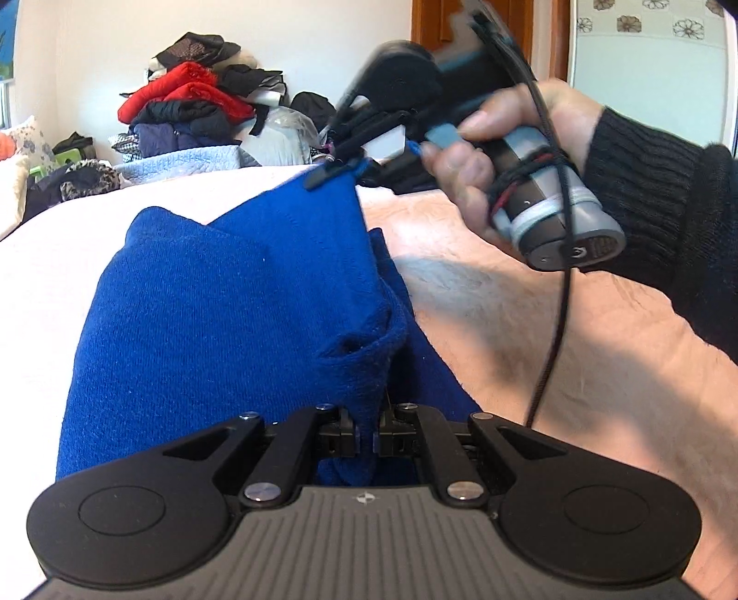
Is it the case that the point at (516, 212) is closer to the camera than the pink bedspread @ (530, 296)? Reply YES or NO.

YES

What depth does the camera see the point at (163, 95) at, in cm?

117.6

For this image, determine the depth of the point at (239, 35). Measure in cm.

151.6

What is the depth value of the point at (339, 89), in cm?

183.9

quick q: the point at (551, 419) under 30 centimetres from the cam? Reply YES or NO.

YES

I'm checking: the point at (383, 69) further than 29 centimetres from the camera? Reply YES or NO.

NO

